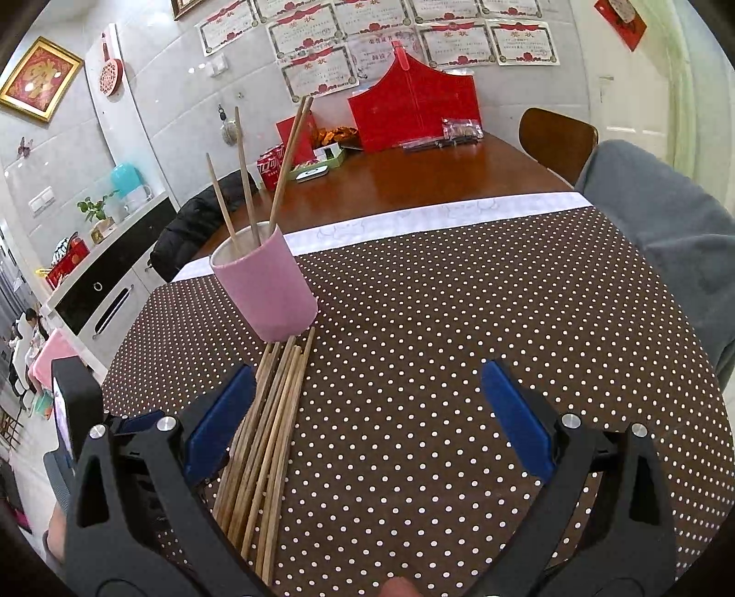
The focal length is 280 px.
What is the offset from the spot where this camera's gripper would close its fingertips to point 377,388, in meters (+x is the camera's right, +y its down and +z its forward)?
(0.006, 0.050, 0.095)

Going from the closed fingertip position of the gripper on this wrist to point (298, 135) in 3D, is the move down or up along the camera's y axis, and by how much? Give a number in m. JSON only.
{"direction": "up", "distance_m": 0.175}

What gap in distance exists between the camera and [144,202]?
1143 millimetres

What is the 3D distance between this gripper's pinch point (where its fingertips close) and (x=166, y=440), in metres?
0.10

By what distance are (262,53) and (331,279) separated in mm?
1087

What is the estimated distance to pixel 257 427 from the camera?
214 mm

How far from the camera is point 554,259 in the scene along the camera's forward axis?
274mm

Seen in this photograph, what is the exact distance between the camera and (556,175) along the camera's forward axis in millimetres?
678

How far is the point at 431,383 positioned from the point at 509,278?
0.14 m

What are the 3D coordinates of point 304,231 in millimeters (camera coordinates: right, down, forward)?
(-115, -92, 491)

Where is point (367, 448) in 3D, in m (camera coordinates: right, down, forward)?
(-0.001, 0.122, 0.184)

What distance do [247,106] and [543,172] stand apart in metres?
1.12

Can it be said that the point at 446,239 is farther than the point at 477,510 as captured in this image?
Yes

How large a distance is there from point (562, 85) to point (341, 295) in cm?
124.8

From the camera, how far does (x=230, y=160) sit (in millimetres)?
1117

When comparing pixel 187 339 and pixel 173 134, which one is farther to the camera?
pixel 173 134

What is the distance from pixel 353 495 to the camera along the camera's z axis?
0.16m

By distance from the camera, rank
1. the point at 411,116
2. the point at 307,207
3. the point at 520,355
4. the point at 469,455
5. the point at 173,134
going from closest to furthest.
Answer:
the point at 469,455 < the point at 520,355 < the point at 307,207 < the point at 411,116 < the point at 173,134

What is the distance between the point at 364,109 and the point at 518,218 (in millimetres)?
682

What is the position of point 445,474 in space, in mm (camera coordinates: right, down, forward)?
(51, 127, 153)

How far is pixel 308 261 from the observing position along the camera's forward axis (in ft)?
1.35

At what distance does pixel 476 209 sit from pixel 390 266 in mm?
165

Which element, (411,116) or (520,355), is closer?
(520,355)

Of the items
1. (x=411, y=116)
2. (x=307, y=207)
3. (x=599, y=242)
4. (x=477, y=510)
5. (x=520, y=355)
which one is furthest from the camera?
(x=411, y=116)

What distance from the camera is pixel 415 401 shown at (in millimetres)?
205

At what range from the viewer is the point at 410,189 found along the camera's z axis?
1.748 feet

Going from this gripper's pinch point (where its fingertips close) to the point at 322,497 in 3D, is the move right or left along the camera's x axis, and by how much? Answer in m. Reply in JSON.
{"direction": "left", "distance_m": 0.034}
